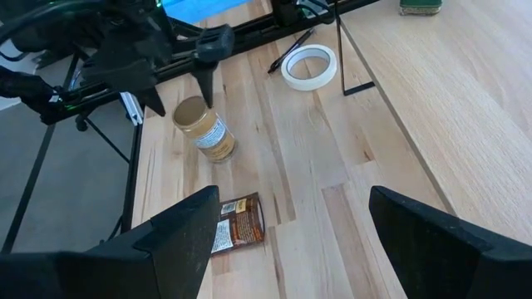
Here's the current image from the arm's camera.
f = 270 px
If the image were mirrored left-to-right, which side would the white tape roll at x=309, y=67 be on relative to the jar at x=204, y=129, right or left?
Left
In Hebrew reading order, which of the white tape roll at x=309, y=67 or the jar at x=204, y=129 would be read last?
The jar
